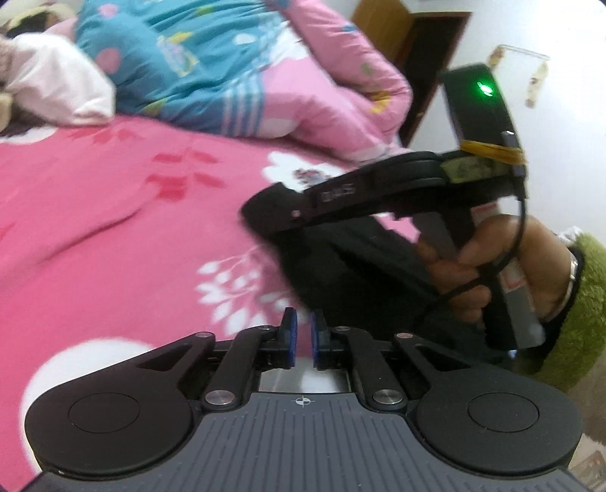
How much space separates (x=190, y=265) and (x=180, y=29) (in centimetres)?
65.2

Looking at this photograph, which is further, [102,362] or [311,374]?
[311,374]

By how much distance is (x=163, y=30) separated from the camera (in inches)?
18.40

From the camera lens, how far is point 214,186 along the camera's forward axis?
1.099 feet

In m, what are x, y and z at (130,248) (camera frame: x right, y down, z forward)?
(-0.128, -0.001, 0.181)

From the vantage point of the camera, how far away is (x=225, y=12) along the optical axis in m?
0.533

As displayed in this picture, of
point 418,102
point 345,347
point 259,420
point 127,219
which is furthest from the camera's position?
point 418,102

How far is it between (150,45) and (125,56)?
5.4 centimetres

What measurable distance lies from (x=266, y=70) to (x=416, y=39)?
8.340ft

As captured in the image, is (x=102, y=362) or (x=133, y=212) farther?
(x=133, y=212)

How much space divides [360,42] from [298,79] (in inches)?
13.44

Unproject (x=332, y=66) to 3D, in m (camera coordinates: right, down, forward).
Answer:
(0.087, -0.564, 0.739)

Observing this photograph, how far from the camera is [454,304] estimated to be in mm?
155

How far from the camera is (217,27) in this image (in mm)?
522

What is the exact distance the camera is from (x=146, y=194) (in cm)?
24.7

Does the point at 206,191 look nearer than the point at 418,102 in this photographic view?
Yes

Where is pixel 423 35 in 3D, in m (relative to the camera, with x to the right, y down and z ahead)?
(1.126, -2.024, 1.938)

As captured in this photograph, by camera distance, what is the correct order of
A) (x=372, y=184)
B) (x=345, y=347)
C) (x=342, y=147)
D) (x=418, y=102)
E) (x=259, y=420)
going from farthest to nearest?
1. (x=418, y=102)
2. (x=342, y=147)
3. (x=372, y=184)
4. (x=345, y=347)
5. (x=259, y=420)

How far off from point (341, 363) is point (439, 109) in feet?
7.591

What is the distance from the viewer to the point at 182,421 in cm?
5.0

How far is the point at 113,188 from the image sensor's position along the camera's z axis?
23.1 cm

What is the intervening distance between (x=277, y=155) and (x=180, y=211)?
333 millimetres

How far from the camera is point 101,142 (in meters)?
0.311
